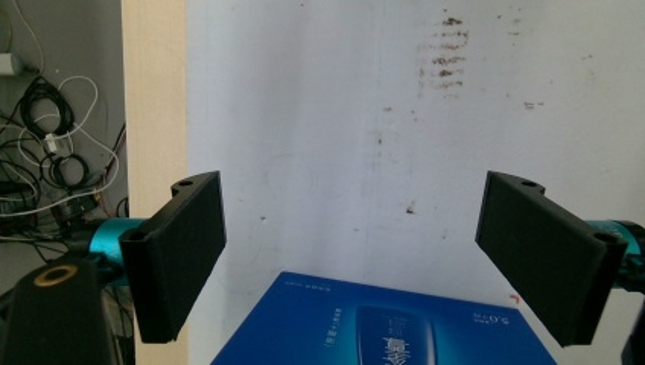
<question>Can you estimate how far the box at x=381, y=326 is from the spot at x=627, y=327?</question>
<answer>240 mm</answer>
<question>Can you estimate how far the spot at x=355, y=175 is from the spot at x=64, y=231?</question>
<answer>1357 mm</answer>
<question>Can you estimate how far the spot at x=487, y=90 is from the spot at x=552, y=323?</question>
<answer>272 mm</answer>
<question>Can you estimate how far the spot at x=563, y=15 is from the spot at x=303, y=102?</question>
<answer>242 mm</answer>
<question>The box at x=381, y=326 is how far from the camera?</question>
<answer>277 mm</answer>
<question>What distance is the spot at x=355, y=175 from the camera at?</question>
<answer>336 mm</answer>
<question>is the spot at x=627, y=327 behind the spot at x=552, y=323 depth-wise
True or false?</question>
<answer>true</answer>
